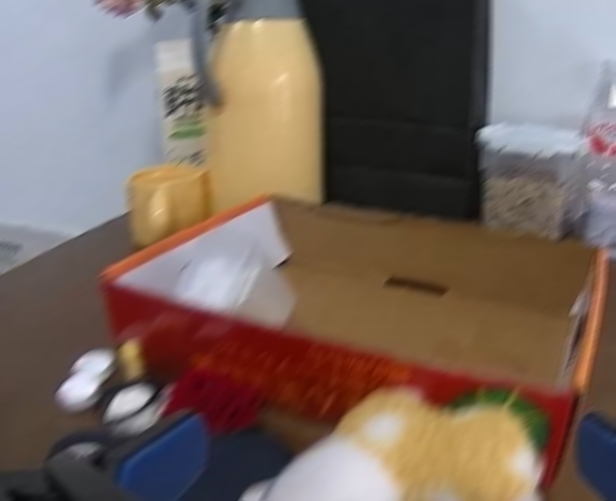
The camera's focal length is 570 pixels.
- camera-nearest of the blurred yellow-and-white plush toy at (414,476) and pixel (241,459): The blurred yellow-and-white plush toy at (414,476)
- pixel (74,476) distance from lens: 3.1 inches
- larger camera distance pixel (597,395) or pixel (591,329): Pixel (597,395)
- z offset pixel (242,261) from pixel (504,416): 5.1 inches
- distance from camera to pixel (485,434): 9.1 inches
